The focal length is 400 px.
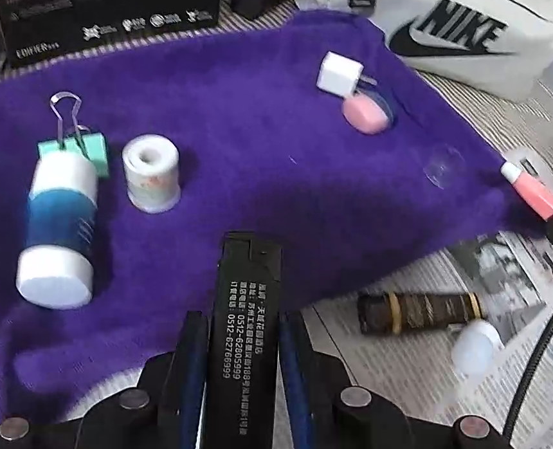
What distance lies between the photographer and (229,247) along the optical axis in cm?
13.0

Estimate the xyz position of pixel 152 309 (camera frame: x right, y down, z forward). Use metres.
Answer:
(-0.059, 0.041, 0.180)

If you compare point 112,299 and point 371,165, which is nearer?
point 112,299

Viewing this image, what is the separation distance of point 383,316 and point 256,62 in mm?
217

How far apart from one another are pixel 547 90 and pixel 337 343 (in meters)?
0.516

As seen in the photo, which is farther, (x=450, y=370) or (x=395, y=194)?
(x=395, y=194)

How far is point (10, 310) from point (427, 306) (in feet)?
0.690

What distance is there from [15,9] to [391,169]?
0.328m

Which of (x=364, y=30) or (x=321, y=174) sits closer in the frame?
(x=321, y=174)

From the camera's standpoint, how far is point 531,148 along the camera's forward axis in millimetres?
337

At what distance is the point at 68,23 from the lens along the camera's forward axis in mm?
278

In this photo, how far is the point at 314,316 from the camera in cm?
20.0

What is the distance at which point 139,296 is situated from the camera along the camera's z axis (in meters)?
0.182

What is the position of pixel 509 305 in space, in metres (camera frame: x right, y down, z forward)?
(0.155, 0.053, 0.224)

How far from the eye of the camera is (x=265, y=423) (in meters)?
0.101

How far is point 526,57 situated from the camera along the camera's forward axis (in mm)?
333

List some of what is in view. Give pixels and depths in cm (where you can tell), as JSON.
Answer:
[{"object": "purple towel", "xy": [249, 136], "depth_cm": 26.2}, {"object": "green binder clip", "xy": [75, 143]}, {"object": "tape roll", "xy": [152, 172], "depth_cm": 19.4}, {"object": "blue-and-white bottle", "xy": [59, 226], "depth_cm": 16.1}, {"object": "pink case", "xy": [368, 114], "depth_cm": 27.5}, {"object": "white charger", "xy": [342, 73], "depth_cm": 29.0}]

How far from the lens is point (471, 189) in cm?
26.1
